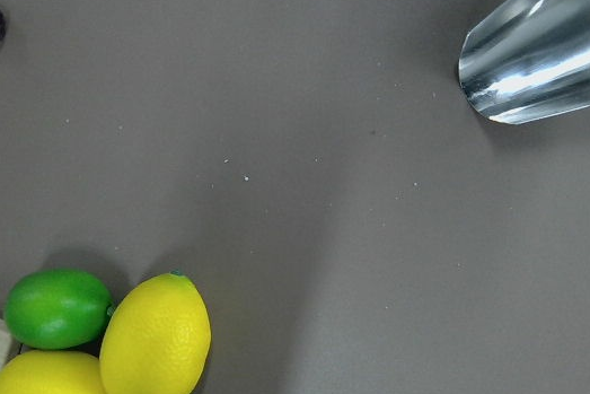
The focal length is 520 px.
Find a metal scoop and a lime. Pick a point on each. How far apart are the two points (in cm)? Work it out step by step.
Metal scoop: at (577, 41), depth ≈ 33.1 cm
Lime: at (58, 308), depth ≈ 33.6 cm
Gap in the image plane ≈ 37.3 cm
Depth gap = 33.6 - 33.1 = 0.5 cm
Total distance = sqrt(gap in the image plane^2 + depth gap^2) = sqrt(37.3^2 + 0.5^2) = 37.3 cm
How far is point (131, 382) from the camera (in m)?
0.318
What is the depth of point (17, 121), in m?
0.391
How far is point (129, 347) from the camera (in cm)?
31.9
